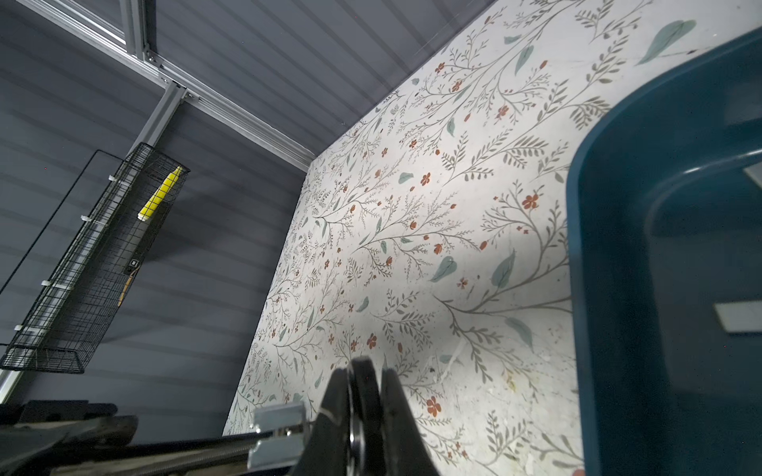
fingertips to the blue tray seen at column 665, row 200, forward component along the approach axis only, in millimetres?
~81mm

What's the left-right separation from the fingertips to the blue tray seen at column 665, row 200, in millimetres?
174mm right

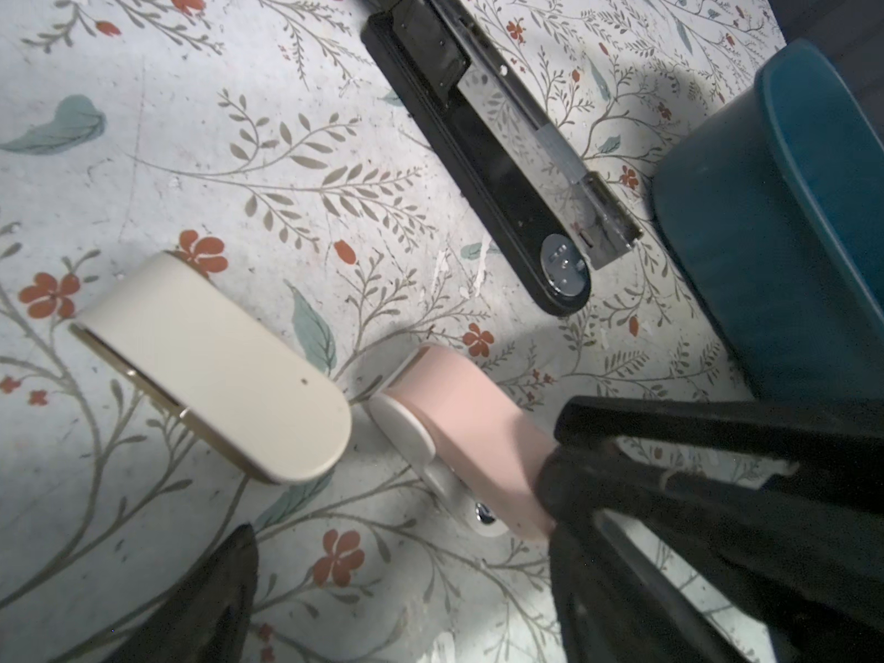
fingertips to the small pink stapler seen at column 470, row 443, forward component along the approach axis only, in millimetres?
~16mm

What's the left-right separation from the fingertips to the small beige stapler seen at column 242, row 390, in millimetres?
33mm left

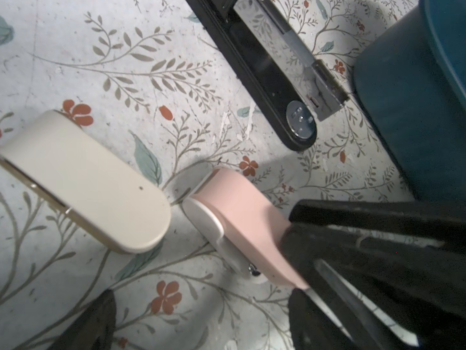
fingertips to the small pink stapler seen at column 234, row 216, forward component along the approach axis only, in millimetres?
~17mm

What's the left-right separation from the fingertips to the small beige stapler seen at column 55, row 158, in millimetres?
48mm left

